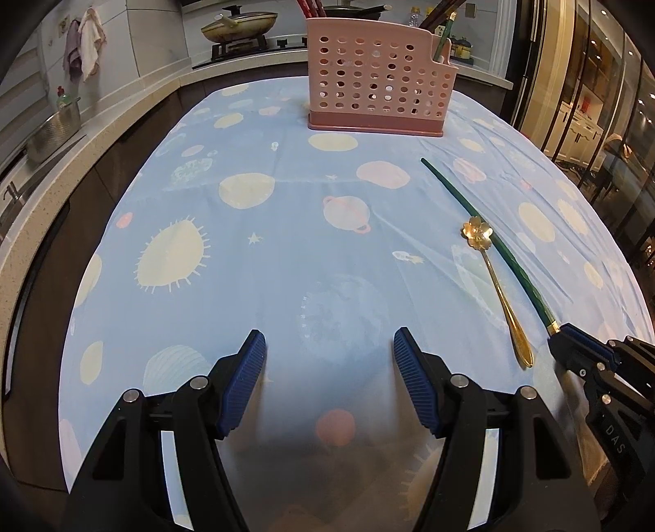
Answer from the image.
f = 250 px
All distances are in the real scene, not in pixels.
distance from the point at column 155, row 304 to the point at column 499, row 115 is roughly 134.5 cm
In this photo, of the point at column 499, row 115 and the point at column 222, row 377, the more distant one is the point at column 499, row 115.
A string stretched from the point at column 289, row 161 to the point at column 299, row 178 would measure 3.4 cm.
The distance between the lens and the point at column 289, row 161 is 23.0 cm.
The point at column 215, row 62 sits 60.1 cm from the camera.
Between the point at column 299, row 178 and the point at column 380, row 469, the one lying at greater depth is the point at column 299, row 178.
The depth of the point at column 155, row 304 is 13.8 cm.
